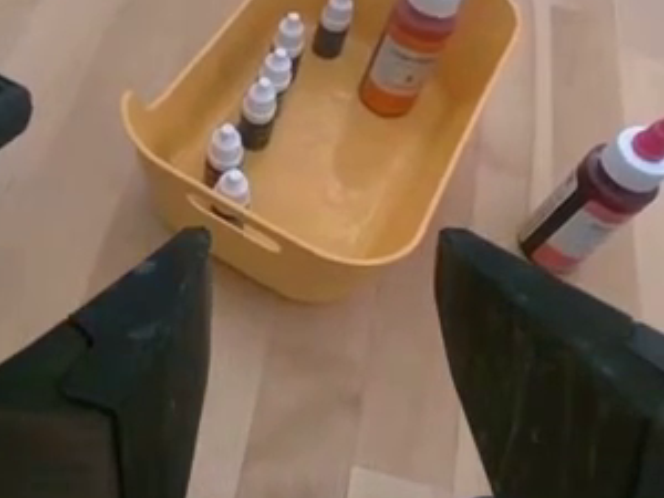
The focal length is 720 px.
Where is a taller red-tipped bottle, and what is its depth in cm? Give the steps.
Position in the image: (415, 27)
Endpoints: (391, 15), (448, 39)
Size in the image = √((448 - 391)² + (39 - 15)²) = 62 px
True size ≈ 3.2 cm
Distance from the camera = focal length · true size / size in the image = 720 · 3.2 / 62 = 37.2 cm
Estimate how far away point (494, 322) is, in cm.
8.3
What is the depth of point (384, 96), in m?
0.415
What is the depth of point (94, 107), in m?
0.413
